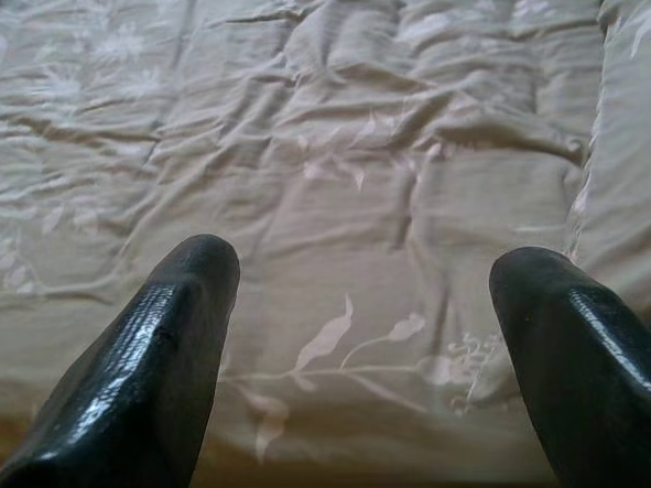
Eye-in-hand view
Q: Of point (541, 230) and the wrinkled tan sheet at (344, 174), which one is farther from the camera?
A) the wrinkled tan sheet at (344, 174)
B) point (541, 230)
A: A
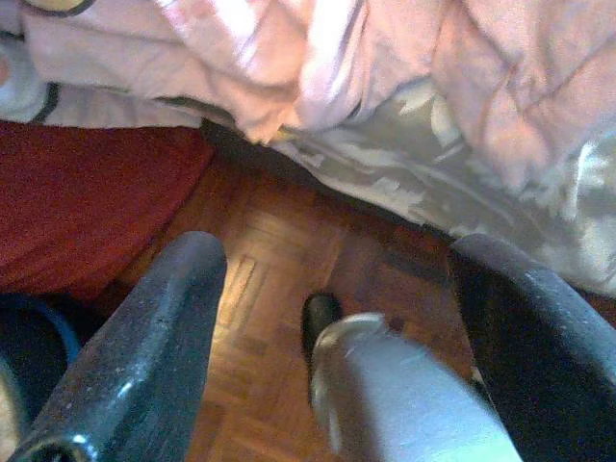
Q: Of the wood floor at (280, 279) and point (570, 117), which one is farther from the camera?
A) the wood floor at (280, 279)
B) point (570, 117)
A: A
